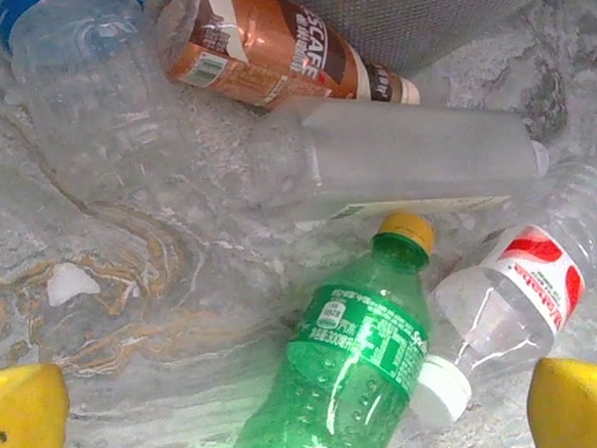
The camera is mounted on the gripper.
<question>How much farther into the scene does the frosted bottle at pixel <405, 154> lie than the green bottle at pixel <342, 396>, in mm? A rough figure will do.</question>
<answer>56 millimeters</answer>
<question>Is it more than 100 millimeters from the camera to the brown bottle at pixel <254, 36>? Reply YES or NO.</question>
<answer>YES</answer>
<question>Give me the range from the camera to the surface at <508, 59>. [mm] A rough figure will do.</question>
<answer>453 millimeters</answer>
